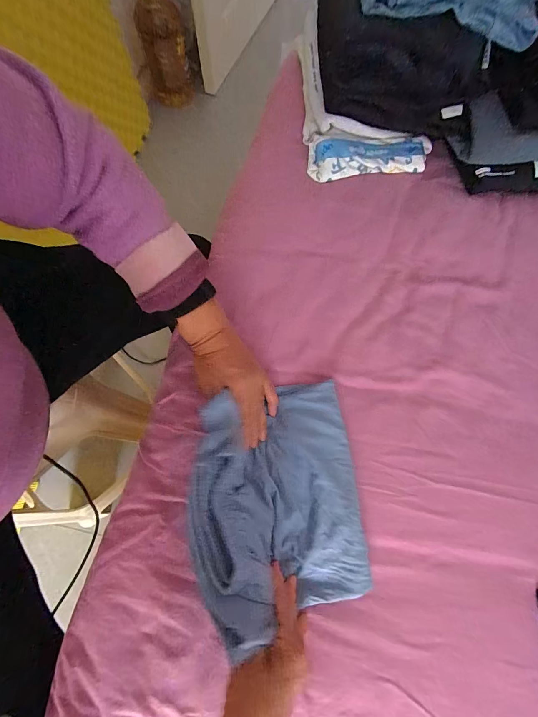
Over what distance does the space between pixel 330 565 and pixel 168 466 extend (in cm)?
22.4

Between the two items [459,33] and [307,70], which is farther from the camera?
[307,70]

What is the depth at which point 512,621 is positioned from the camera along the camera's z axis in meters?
0.369

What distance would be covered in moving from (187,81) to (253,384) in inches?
60.90

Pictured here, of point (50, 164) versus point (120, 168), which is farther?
point (120, 168)

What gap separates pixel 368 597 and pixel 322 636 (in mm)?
66

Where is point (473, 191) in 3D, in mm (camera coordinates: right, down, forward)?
(340, -278, 540)

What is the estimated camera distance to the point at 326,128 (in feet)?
1.738

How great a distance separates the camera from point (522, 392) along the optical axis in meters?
0.464

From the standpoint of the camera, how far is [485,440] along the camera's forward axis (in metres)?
0.434

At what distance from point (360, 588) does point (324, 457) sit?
143mm

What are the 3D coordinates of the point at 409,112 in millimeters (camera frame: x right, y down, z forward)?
(221, -388, 511)

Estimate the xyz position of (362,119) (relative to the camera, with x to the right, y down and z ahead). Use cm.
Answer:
(15.2, -39.0, 52.9)

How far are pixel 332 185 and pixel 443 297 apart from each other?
25.7 cm

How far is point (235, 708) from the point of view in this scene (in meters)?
0.255

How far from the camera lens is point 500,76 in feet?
1.528

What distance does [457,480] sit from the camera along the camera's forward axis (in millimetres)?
412

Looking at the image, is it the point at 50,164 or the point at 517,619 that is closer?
the point at 50,164

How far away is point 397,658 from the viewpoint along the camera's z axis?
35.4cm

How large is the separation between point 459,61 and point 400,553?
0.665 metres

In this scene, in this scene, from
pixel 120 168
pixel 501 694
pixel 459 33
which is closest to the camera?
pixel 120 168

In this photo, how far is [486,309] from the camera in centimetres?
49.5

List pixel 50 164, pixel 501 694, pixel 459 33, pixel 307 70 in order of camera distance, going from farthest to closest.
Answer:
pixel 307 70 → pixel 459 33 → pixel 501 694 → pixel 50 164
